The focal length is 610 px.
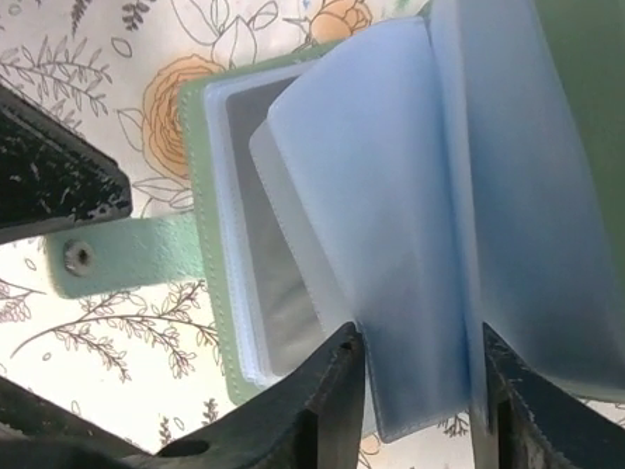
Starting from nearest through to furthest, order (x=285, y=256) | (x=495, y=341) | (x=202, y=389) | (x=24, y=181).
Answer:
(x=495, y=341) < (x=24, y=181) < (x=285, y=256) < (x=202, y=389)

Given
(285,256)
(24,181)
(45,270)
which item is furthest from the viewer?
(45,270)

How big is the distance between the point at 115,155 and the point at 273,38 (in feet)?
0.223

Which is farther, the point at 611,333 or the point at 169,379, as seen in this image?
the point at 169,379

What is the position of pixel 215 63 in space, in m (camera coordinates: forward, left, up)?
(0.201, 0.029, 0.053)

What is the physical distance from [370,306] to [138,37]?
0.415ft

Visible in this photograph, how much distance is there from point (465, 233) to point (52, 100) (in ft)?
0.523

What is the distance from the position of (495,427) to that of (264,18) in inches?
5.77

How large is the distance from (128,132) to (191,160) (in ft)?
0.096

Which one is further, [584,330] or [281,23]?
[281,23]

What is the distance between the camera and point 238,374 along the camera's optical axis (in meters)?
0.198

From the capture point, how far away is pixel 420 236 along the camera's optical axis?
14.0 cm

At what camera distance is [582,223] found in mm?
131

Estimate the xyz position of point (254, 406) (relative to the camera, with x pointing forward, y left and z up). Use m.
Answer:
(0.095, 0.009, -0.027)

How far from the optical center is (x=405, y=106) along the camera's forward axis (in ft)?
0.468

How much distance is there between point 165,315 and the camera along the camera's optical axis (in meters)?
0.213

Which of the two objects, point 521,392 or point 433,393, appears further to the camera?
point 433,393

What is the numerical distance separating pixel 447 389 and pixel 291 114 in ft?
0.251

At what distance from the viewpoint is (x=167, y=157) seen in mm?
210

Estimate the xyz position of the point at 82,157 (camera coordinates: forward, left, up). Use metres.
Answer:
(0.165, 0.057, 0.019)

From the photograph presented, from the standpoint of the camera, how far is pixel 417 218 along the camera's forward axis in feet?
0.459

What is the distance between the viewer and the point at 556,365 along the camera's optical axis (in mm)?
138

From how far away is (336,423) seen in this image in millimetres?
100
